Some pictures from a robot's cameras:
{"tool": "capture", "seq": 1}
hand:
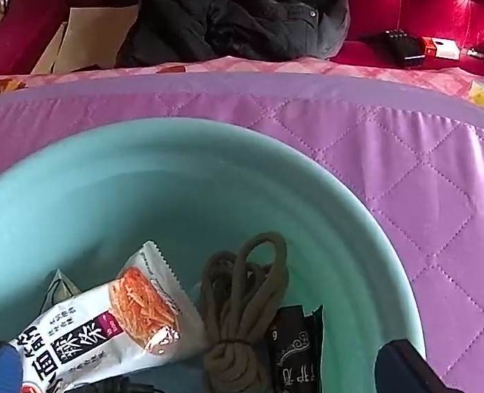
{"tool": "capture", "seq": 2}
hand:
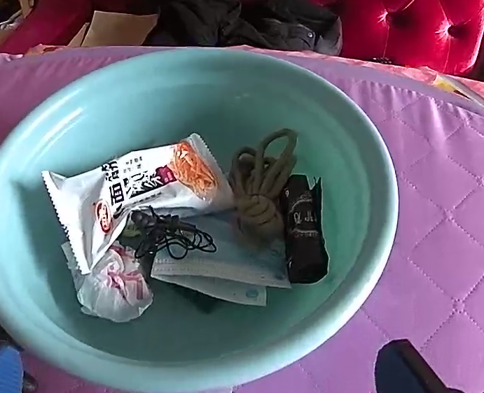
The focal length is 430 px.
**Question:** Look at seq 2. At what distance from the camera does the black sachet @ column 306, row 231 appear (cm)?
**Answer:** ~29 cm

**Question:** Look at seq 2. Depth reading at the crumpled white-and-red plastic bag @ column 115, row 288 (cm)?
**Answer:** ~26 cm

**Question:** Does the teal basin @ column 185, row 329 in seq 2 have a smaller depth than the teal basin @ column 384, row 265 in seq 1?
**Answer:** No

